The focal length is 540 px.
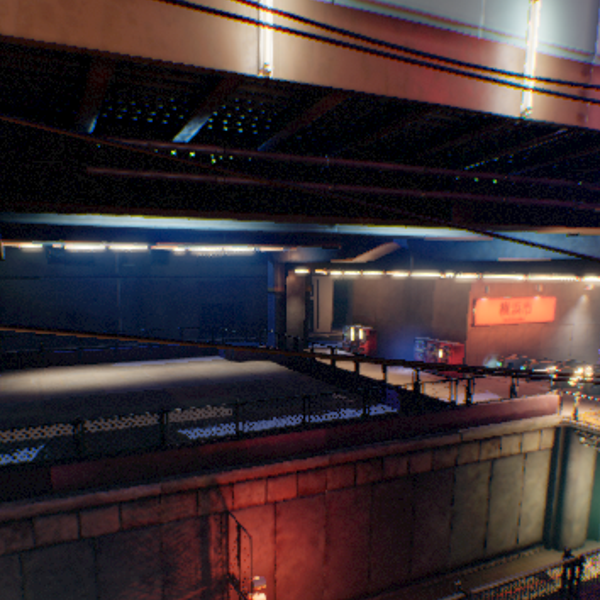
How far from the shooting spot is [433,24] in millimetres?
9306

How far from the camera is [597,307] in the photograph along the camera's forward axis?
3781 centimetres

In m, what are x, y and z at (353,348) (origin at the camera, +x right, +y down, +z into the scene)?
(3.98, 3.93, 41.45)

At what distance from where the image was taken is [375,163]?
1267cm

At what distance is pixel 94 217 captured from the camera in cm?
1532

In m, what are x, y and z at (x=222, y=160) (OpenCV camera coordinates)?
(-1.60, -2.74, 11.38)

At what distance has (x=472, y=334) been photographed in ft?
107

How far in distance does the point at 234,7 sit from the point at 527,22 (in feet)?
17.6

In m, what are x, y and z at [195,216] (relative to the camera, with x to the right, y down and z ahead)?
(-2.36, -1.78, 12.33)

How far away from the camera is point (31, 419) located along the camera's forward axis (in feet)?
73.6

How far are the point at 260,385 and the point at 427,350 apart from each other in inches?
442

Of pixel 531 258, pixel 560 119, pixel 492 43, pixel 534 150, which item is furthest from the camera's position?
pixel 531 258

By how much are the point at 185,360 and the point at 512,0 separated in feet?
103

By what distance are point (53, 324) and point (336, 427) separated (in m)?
33.5

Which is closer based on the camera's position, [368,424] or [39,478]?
[39,478]

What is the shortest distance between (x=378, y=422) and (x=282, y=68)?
1457cm

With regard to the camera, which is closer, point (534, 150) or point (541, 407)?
point (534, 150)

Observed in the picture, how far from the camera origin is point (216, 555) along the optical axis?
17.0m

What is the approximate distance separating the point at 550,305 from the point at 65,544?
31251mm

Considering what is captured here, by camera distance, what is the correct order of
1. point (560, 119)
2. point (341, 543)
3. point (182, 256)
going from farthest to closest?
point (182, 256) > point (341, 543) > point (560, 119)

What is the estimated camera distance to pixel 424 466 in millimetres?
20908

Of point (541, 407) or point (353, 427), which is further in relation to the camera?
point (541, 407)

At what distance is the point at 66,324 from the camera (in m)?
44.8
